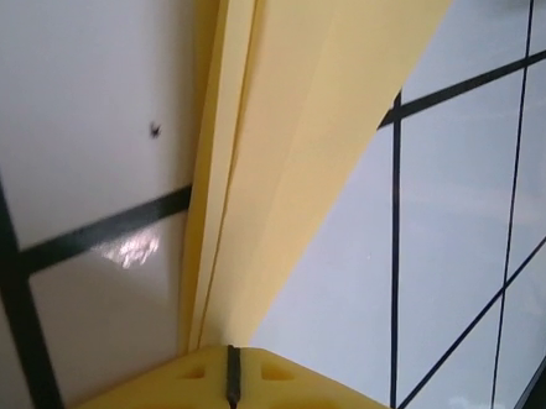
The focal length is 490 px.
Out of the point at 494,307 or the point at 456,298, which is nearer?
the point at 456,298

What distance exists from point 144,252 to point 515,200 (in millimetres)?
192

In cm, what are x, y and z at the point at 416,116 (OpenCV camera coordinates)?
(3.9, -2.4, 13.7)

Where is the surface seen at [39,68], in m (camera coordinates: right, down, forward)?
(-0.029, -0.017, 0.059)

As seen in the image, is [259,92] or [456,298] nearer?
[259,92]

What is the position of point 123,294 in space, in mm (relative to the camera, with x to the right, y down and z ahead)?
(-23, 14, 75)

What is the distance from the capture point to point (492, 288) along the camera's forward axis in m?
0.220

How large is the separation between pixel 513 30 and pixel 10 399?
190 mm

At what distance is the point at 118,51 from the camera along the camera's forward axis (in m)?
0.066

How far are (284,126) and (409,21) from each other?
5.3cm

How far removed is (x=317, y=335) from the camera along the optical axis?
12.2 cm

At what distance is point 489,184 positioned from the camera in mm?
193

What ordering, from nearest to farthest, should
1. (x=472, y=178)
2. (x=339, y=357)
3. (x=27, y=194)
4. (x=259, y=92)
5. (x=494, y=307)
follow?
(x=27, y=194) < (x=259, y=92) < (x=339, y=357) < (x=472, y=178) < (x=494, y=307)

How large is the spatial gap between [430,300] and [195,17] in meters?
0.131

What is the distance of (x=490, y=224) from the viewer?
202 mm

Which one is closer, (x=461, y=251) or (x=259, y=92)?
(x=259, y=92)

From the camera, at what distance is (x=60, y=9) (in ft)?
0.194

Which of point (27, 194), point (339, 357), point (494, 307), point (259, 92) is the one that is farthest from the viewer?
point (494, 307)

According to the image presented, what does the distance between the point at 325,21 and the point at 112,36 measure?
4.8cm

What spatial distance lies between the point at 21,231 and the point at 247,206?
0.041 meters

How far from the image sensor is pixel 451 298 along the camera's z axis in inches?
7.32

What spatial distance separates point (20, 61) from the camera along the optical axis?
0.057 m

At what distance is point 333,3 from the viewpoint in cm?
9.9
